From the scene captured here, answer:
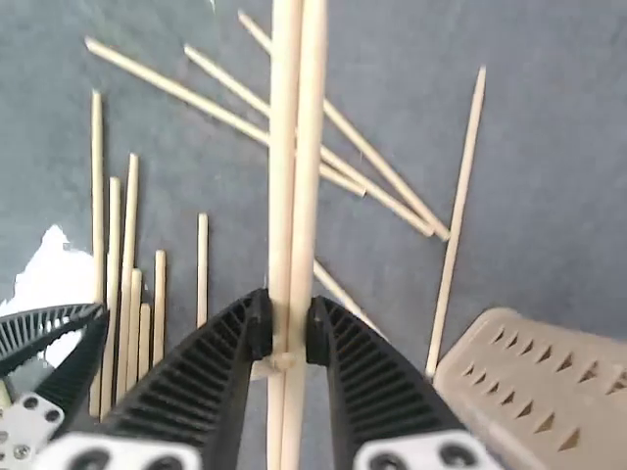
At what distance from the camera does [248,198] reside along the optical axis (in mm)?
282

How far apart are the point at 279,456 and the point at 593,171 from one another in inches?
10.64

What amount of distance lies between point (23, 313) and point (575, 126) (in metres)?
0.343

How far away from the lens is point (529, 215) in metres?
0.290

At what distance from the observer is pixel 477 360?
0.829 ft

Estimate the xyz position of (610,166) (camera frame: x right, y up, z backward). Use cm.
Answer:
(19.2, 4.6, -29.7)

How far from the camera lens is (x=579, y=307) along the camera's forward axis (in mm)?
289

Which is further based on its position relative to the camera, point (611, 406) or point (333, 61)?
point (333, 61)

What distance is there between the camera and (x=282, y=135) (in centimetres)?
10.5

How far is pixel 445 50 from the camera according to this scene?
0.294 meters

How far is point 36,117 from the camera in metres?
0.276

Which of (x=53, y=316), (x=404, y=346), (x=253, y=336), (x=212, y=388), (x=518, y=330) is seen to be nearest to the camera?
(x=212, y=388)

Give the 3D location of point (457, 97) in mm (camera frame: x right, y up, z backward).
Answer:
(88, 91, -292)

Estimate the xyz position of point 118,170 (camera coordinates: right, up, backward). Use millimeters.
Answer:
(-129, 40, -277)

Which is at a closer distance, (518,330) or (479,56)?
(518,330)

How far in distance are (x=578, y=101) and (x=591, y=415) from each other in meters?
0.221

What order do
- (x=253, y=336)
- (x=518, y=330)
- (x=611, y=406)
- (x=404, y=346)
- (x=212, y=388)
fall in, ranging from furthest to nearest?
(x=404, y=346), (x=518, y=330), (x=611, y=406), (x=253, y=336), (x=212, y=388)

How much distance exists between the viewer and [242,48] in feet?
0.934

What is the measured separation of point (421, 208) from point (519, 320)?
89 millimetres

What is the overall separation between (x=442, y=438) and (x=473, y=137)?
25.0cm

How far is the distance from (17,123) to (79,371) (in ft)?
0.554

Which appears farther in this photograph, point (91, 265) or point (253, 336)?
point (91, 265)

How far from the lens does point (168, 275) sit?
0.905 feet
